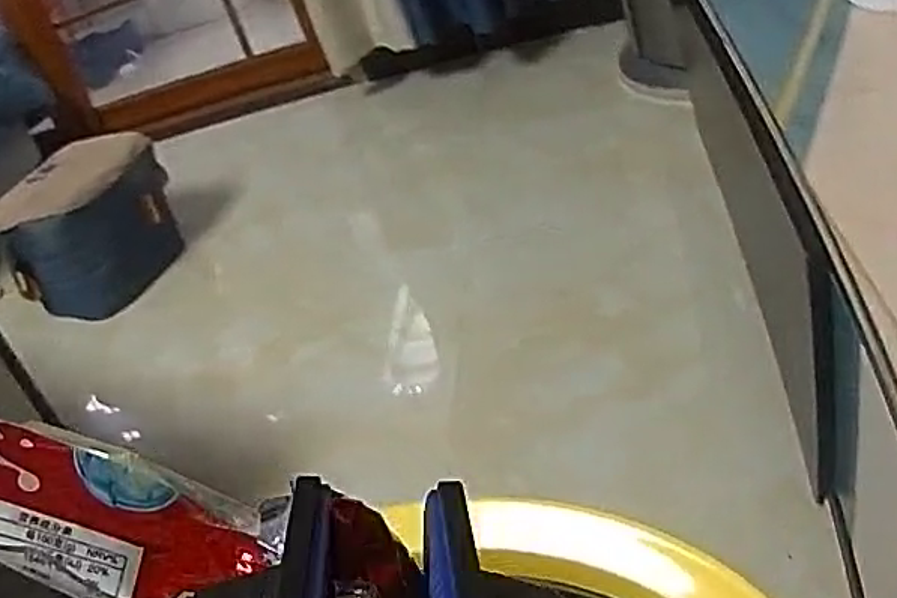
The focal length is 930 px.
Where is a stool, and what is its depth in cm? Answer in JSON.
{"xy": [87, 223], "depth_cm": 155.0}
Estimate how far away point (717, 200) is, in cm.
130.9
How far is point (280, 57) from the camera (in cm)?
227.3
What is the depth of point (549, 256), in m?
1.343
